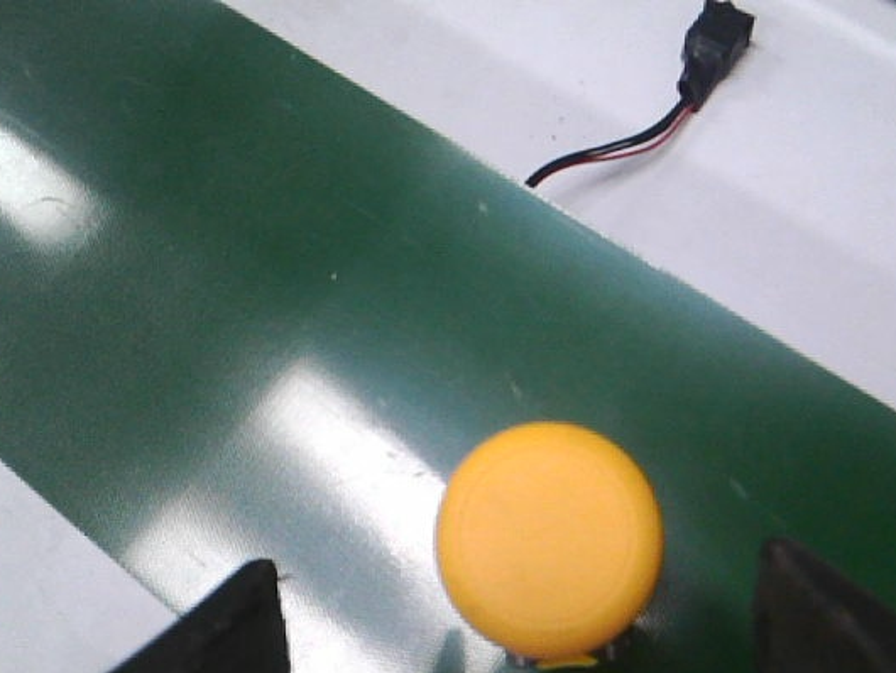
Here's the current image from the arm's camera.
Q: Find the gripper displacement, left-right and up-down in the camera view, that aligns it with the yellow button. Give it in cm.
A: 0.2cm to the right / 0.6cm up.
Q: Report the distance the yellow button lies ahead of the fingertips along the gripper's heading. Give it in cm.
A: 1.4cm.
